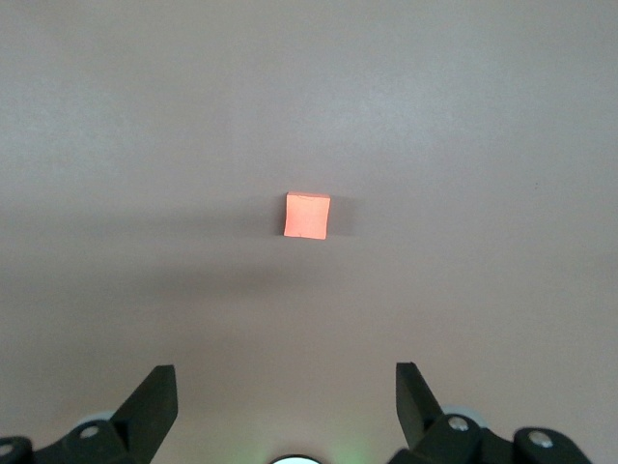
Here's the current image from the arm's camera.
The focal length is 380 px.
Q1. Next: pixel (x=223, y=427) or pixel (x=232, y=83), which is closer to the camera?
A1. pixel (x=232, y=83)

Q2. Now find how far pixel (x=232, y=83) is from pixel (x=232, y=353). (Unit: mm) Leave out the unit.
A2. 442

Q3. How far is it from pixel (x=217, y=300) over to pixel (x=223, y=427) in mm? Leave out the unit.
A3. 251

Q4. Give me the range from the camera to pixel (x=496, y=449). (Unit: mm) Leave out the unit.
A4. 101

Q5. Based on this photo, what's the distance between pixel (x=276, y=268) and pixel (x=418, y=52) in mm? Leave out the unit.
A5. 390

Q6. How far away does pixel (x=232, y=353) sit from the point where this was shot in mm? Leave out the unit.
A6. 649

